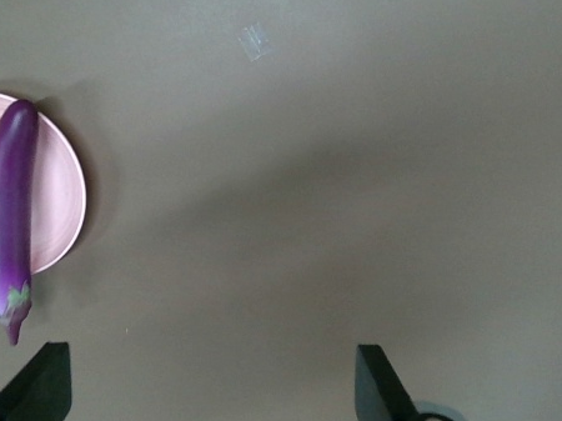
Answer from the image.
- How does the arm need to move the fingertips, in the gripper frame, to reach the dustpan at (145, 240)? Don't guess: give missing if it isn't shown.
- missing
